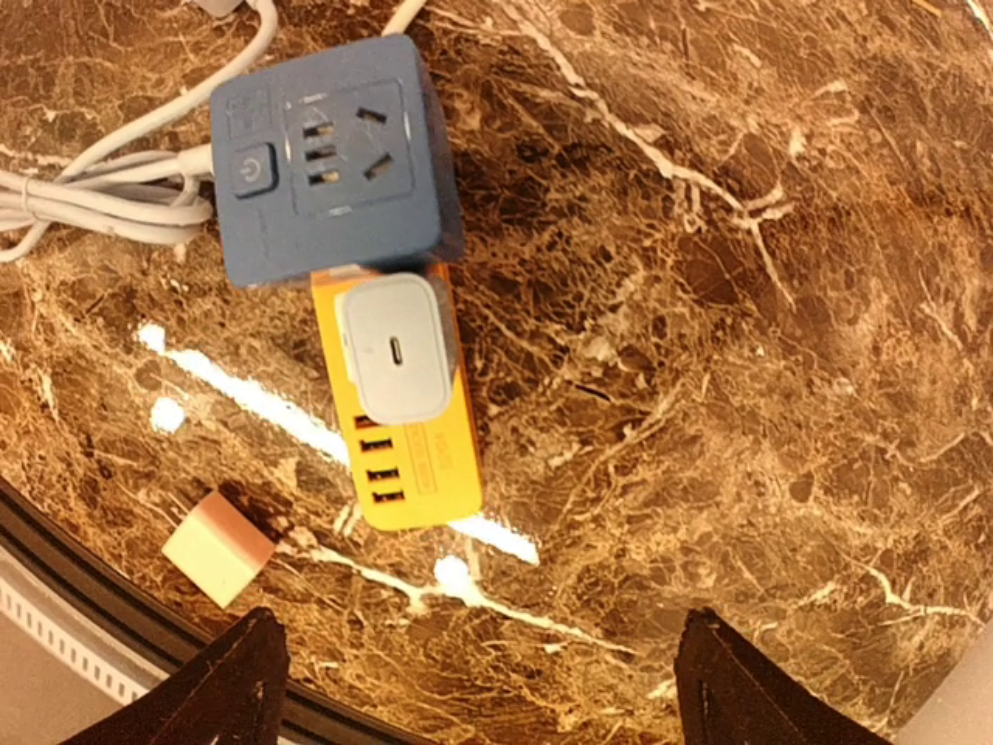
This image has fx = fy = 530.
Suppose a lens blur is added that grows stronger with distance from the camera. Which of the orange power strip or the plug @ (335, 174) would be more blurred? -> The orange power strip
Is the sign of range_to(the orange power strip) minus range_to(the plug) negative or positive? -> Positive
